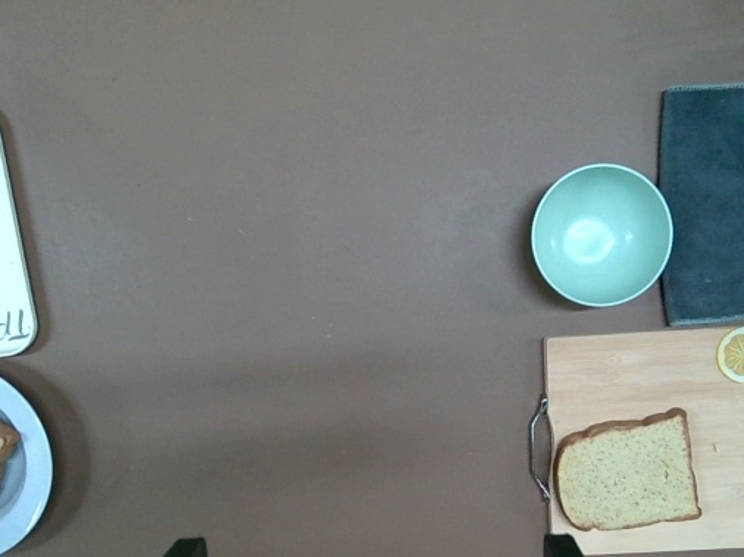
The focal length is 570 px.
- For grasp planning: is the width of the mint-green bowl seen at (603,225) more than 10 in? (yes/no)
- No
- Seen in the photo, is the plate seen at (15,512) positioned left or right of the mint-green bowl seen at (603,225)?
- Left
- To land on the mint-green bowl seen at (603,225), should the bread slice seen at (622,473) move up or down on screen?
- Up
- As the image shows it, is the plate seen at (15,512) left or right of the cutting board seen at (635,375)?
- Left
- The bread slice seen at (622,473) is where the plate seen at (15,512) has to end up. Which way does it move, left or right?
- Right
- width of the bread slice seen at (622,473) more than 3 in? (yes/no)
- Yes
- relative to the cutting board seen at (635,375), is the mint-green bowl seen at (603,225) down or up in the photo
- Up
